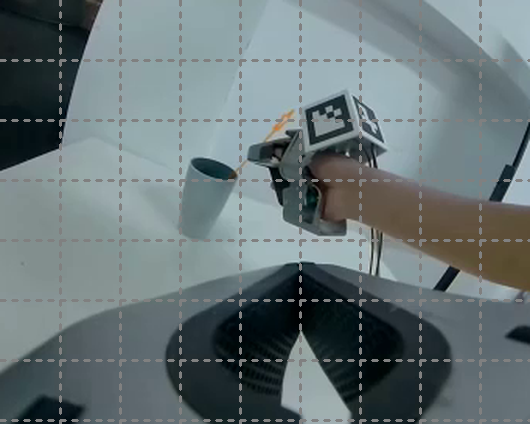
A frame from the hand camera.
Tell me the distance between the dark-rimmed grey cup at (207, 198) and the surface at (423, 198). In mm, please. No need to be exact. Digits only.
287
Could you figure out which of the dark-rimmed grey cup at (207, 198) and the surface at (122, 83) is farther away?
surface at (122, 83)
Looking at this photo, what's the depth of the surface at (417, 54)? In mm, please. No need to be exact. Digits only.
587
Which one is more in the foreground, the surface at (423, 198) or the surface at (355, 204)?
surface at (423, 198)
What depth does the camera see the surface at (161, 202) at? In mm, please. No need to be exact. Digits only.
445
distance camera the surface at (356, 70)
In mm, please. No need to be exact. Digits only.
627
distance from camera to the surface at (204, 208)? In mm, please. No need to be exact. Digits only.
369
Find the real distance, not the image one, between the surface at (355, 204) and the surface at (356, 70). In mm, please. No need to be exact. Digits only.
626
